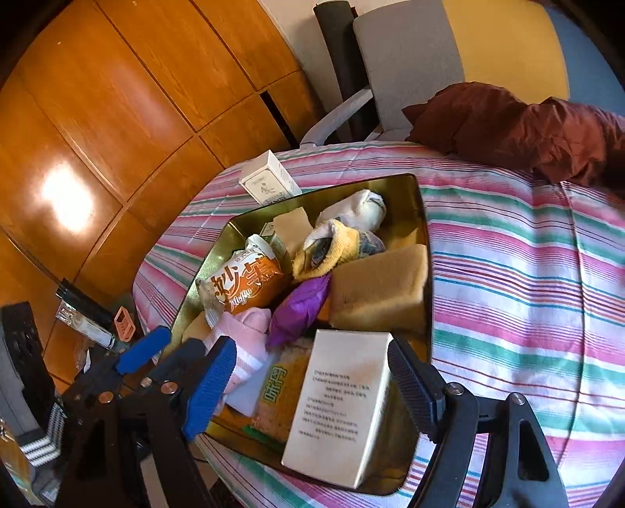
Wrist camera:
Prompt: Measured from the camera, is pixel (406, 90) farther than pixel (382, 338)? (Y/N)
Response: Y.

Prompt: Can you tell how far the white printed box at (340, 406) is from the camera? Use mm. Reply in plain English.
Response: Somewhere near 122 mm.

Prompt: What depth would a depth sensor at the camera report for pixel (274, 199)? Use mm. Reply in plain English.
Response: Around 337 mm.

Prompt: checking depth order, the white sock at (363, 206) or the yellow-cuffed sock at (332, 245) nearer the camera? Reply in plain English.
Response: The yellow-cuffed sock, it seems.

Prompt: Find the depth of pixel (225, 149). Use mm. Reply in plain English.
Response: 867 mm or so.

